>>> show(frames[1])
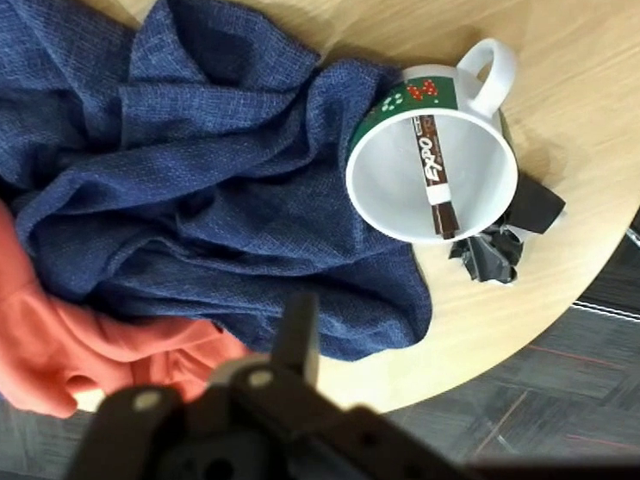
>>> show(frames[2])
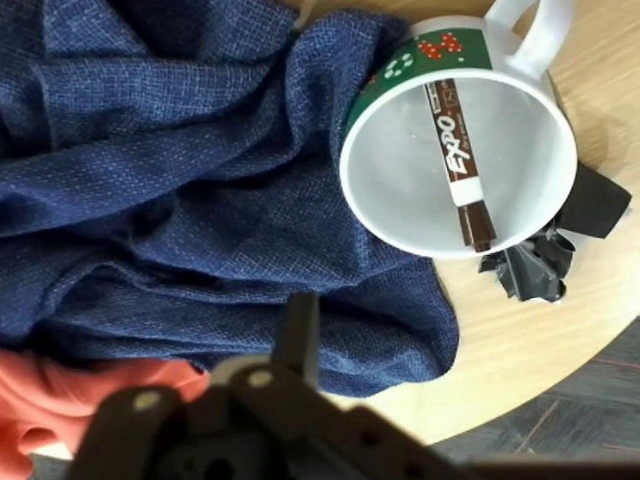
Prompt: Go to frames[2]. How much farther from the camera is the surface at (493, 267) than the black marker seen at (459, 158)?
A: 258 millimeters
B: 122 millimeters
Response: B

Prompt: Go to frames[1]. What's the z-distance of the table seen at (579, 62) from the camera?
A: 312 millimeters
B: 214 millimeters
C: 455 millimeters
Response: C

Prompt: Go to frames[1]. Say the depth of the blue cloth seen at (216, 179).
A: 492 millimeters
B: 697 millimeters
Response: A

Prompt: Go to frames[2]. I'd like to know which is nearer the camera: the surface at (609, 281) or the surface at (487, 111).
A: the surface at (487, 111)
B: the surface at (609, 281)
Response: A

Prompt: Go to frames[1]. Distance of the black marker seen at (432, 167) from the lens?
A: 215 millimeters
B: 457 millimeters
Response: B

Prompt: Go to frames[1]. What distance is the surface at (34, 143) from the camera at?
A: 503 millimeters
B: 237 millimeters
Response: A

